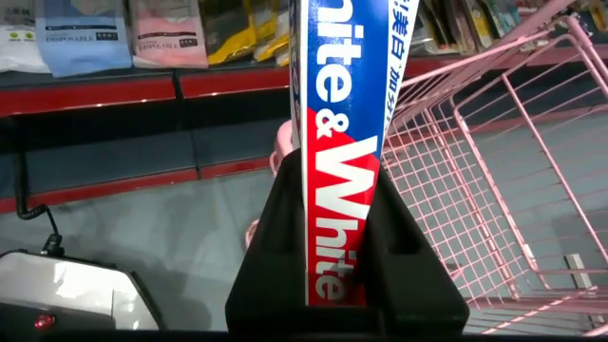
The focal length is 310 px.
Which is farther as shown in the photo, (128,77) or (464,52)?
(464,52)

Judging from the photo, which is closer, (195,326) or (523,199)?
(195,326)

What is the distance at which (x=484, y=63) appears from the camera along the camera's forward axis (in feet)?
1.53

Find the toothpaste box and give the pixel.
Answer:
(344,114)

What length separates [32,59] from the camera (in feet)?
1.61

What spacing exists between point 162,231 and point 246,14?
2.239ft

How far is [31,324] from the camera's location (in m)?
0.63

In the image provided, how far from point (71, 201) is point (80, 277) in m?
0.33

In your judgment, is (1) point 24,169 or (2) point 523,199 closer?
(1) point 24,169

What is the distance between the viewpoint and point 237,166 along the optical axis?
0.99m

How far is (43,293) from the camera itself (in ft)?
2.11

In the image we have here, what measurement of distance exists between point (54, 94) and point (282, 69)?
40.0 cm

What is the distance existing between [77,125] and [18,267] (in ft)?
1.35

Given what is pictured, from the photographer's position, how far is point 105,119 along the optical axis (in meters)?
0.90

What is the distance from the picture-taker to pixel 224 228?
3.269ft

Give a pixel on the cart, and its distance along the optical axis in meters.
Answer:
[494,161], 1.402 meters

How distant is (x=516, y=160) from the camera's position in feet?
4.75

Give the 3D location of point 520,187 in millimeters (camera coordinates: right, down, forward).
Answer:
(968, 53, 1358)

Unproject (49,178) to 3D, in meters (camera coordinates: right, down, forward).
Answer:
(-0.695, 0.006, 0.839)
